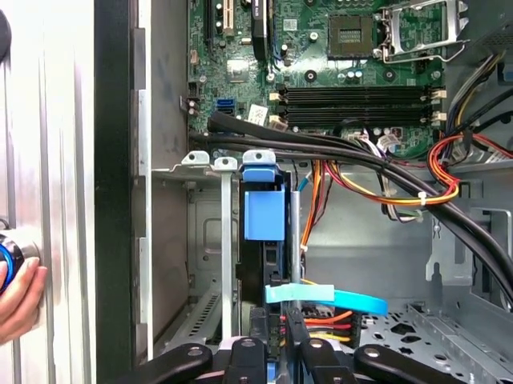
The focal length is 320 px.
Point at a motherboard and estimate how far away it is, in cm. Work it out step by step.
Location: (296, 66)
Edges: (188, 73), (443, 80)
Apparent span = sqrt((443 - 188)^2 + (80 - 73)^2) = 255 px
Actual span: about 24.6 cm
Distance from the camera = focal length * actual span / apparent span = 320 * 24.6 / 255 = 30.9 cm
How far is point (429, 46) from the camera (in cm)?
28.4
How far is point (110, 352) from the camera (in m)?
0.157
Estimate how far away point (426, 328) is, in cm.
26.7
